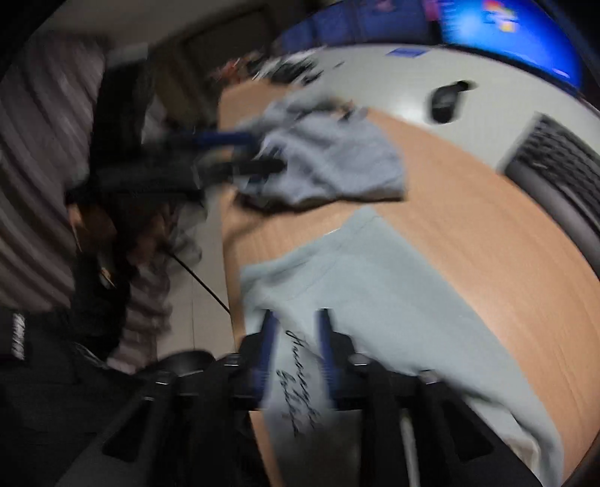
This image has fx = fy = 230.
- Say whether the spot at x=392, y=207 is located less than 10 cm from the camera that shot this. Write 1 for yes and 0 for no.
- 0
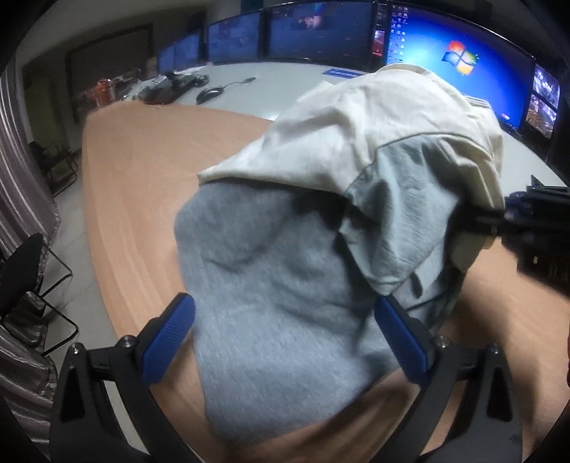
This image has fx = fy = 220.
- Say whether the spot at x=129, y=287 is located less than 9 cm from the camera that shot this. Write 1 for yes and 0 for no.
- 0
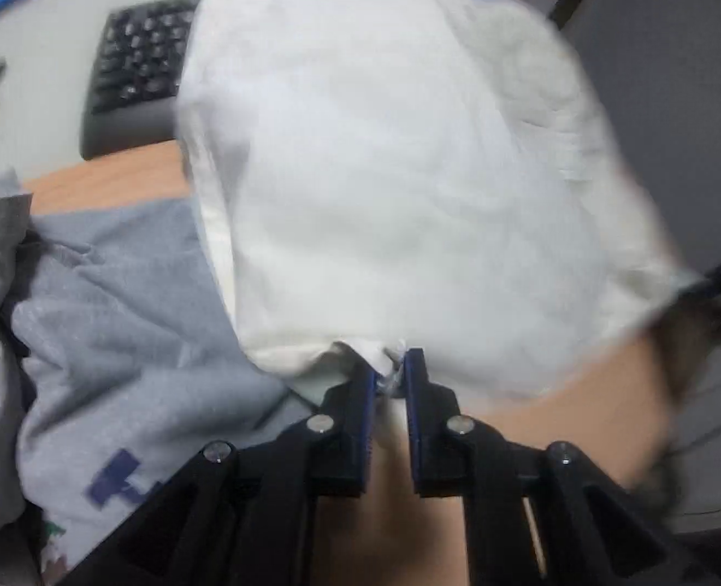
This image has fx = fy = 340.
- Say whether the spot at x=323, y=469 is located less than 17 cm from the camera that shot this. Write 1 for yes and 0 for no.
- 1
